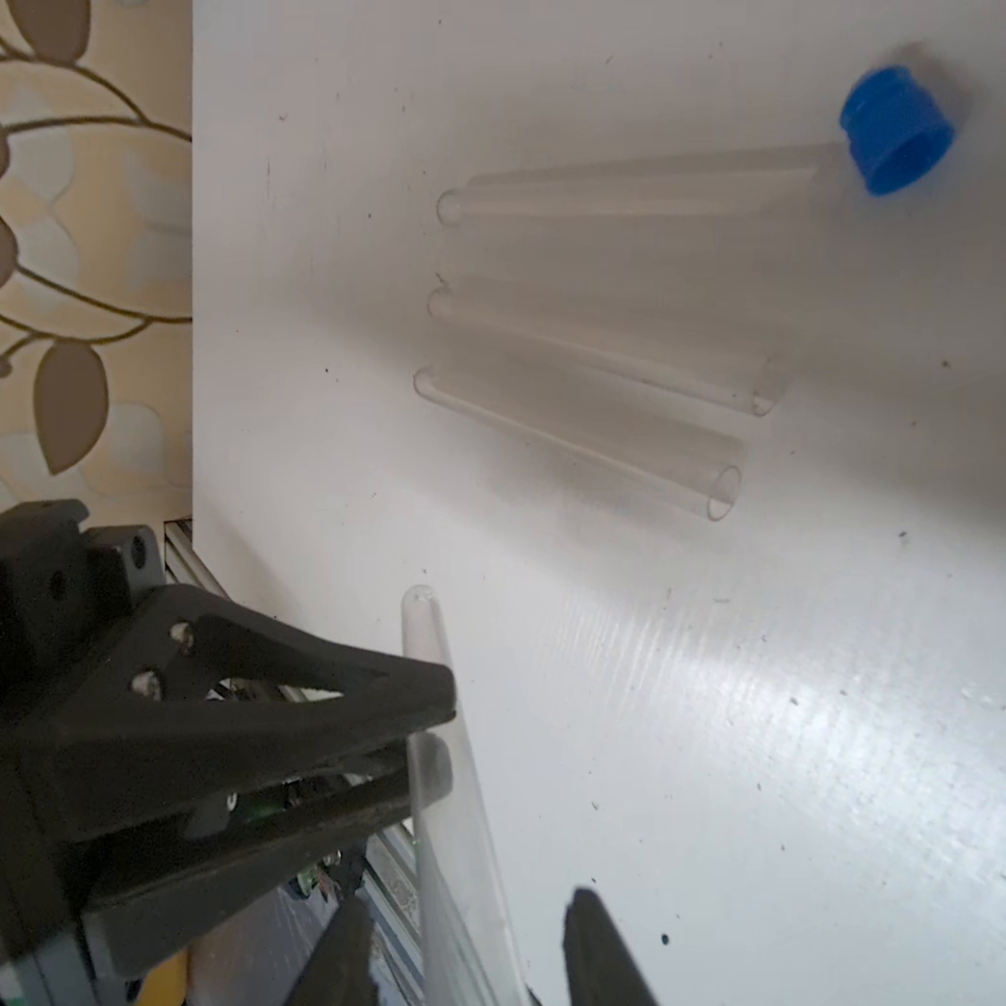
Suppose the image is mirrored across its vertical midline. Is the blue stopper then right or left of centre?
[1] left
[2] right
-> 1
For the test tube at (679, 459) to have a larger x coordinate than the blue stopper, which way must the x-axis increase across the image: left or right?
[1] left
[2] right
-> 1
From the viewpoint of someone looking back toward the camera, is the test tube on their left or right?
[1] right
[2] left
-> 2
